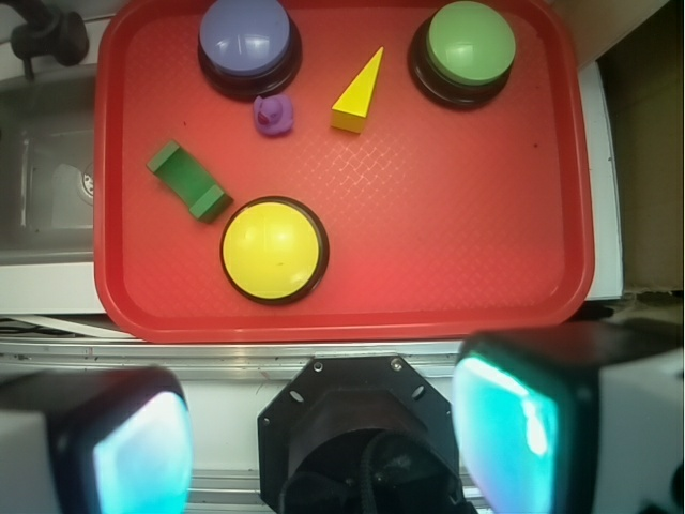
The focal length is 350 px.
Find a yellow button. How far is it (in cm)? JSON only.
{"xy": [274, 247], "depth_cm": 25.5}
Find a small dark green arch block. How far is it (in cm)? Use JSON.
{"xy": [187, 179], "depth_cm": 27.6}
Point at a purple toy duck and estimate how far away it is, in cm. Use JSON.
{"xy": [274, 114], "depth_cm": 26.6}
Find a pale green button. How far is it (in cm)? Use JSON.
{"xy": [468, 47], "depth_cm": 25.8}
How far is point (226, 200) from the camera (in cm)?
27.5
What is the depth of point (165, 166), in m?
0.264
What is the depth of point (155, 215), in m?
0.290
